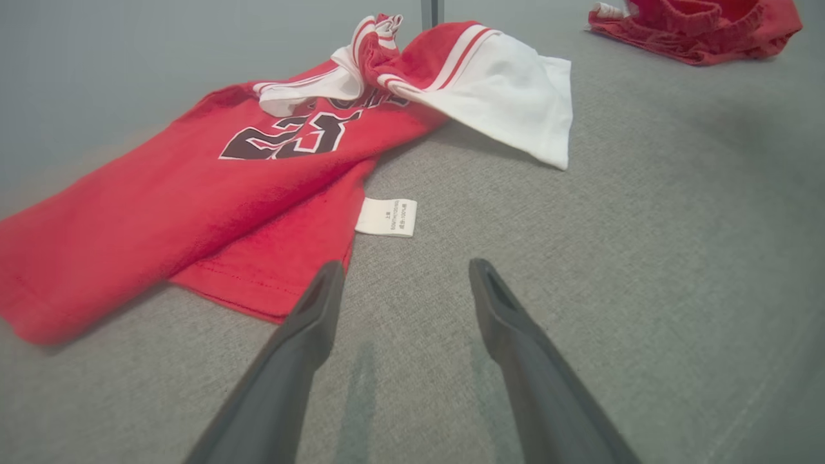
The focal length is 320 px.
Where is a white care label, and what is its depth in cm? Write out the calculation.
Location: (388, 214)
Opposite edges: (360, 214), (415, 219)
Span in the image = sqrt((415 - 360)^2 + (219 - 214)^2) = 55 px
Physical span: about 3.1 cm
Depth = focal length * physical span / span in the image = 320 * 3.1 / 55 = 18.0 cm
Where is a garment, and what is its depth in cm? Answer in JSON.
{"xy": [697, 31], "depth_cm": 27.8}
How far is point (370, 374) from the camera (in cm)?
12.6
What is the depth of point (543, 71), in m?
0.234
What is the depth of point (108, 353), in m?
0.134
